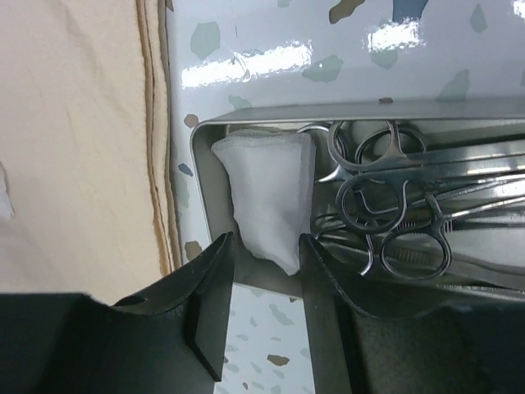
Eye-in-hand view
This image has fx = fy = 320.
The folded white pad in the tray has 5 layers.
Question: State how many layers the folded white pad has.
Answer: The folded white pad has 5 layers.

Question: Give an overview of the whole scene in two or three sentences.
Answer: A metal tray sits on a shiny, pale surface with a speckled pattern of grey-green and brown patches. Inside it are a folded white pad at one end and a group of metal instruments with ring handles beside it. Folded beige fabric lies to the left, and two dark gripper fingers reach in from the bottom.

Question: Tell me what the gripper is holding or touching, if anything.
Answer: The gripper's fingers are at the lower end of the folded white pad, one on either side of it.

Question: How far is it, along the gripper's heading, from the fingertips to the folded gauze at (x=267, y=193)?
Answer: 0.021m

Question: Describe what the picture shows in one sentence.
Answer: A dark two-fingered gripper is over a metal tray containing a folded white cloth or gauze pad and several scissor-handled metal instruments.

Question: Determine whether the gripper is lined up with the folded gauze at (x=267, y=193) to a tolerance of 0.02m.
Answer: yes

